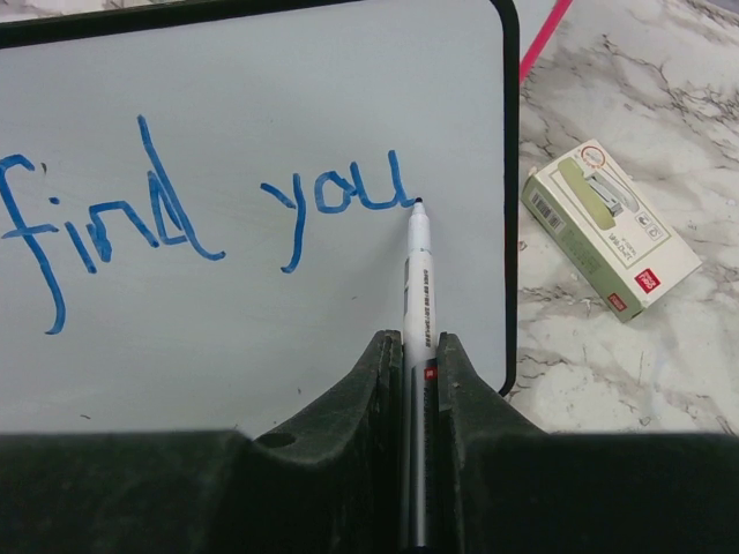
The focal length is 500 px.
the board depth: 16.3 cm
the small green-and-white box camera depth: 31.0 cm
the small green-and-white box real width: 6.2 cm
distance from camera to the marker: 13.2 cm
real length of the small green-and-white box: 10.9 cm
